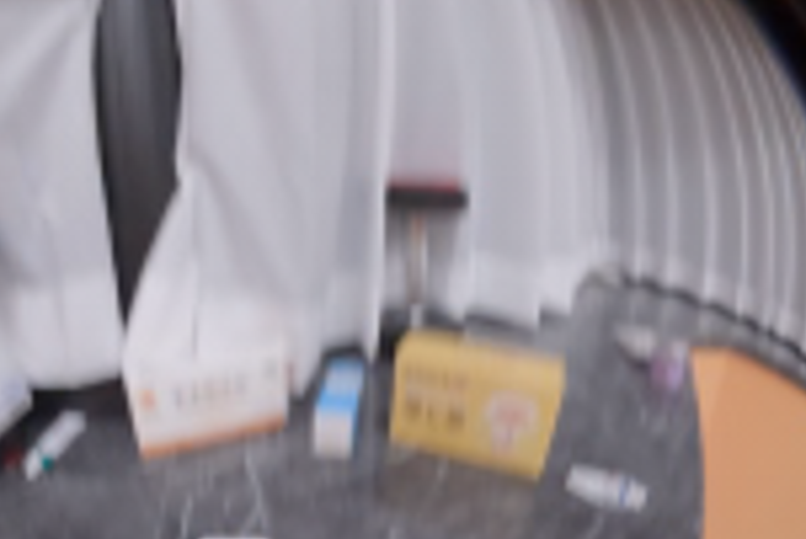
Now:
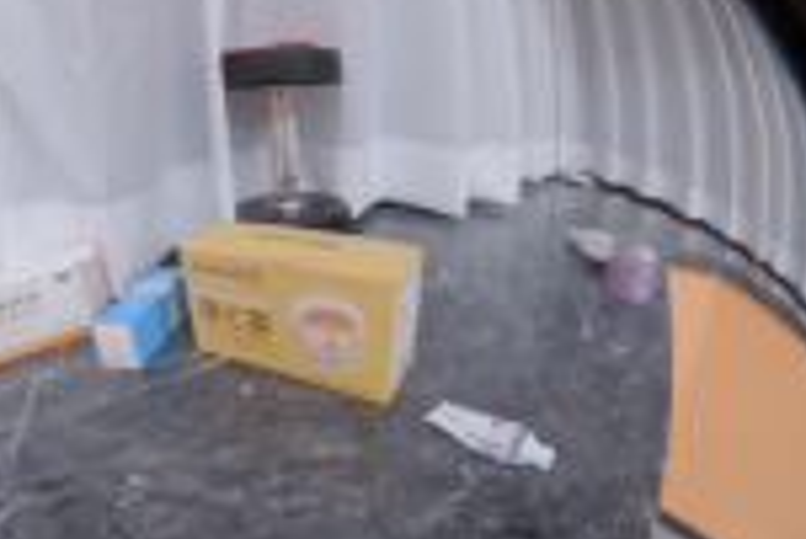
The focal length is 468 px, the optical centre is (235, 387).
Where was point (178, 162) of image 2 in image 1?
[338, 271]
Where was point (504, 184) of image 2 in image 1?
[562, 291]
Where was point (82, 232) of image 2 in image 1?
[273, 327]
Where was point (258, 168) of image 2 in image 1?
[394, 282]
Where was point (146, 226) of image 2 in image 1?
[321, 327]
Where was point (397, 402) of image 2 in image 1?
[543, 478]
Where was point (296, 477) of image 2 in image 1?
[503, 529]
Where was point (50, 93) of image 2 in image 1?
[269, 199]
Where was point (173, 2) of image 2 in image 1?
[356, 128]
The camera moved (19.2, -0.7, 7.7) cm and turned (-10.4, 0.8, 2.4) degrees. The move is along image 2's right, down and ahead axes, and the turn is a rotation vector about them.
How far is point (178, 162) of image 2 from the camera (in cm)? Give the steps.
Same point in image 1: (338, 271)
Lens distortion: too large to triangulate
Depth ≈ 50.5 cm
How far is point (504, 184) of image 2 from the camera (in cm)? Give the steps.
Same point in image 1: (562, 291)
Lens distortion: too large to triangulate
Depth ≈ 68.7 cm
